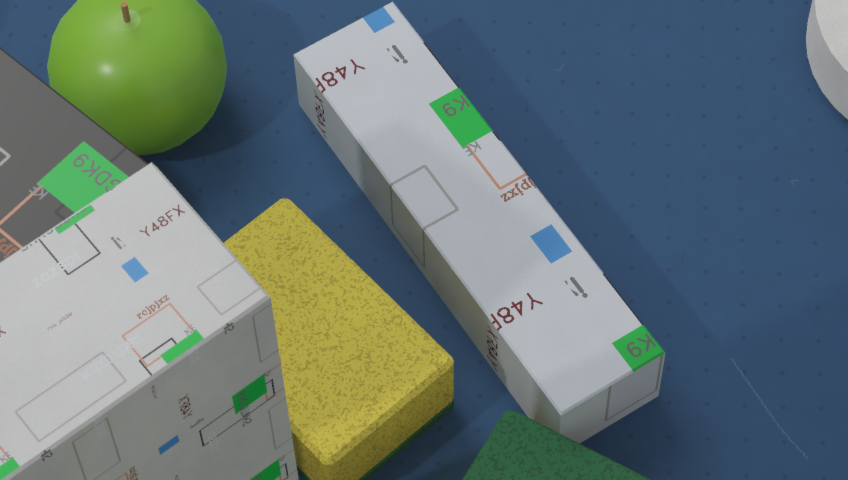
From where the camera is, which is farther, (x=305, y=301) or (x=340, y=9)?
(x=340, y=9)

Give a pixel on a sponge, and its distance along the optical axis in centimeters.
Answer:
[342,350], 82.5 centimeters

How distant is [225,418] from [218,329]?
0.149 ft

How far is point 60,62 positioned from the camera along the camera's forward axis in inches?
34.35

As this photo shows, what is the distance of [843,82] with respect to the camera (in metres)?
0.895

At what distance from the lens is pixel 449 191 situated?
85.9cm

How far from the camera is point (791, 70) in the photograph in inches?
36.45

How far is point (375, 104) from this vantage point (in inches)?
34.55

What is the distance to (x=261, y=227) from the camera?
0.850 m

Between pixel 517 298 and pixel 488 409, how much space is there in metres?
0.046

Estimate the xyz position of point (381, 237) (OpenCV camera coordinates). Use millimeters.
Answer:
(-16, -1, 891)

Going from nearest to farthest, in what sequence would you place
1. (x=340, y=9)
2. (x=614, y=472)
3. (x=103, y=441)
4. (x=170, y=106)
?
(x=103, y=441), (x=614, y=472), (x=170, y=106), (x=340, y=9)

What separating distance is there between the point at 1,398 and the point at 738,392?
0.366 m

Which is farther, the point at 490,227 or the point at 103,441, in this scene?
the point at 490,227

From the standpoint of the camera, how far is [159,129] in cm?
87.3

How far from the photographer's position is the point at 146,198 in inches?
23.20

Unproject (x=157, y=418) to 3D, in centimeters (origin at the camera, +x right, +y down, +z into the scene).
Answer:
(-6.6, 4.4, 58.2)

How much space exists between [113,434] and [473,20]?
15.85 inches
